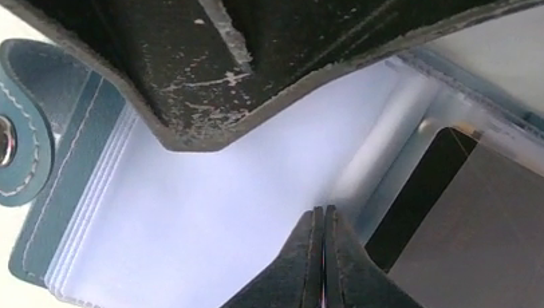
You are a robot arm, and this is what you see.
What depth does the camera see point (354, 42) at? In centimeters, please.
8.3 centimeters
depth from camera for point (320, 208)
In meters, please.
0.143 meters
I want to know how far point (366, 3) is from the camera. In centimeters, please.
7.9 centimeters
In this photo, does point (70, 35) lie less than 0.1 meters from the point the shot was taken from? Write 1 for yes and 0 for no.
1
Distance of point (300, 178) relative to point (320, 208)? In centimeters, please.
1.0 centimeters
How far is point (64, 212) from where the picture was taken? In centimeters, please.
15.0 centimeters
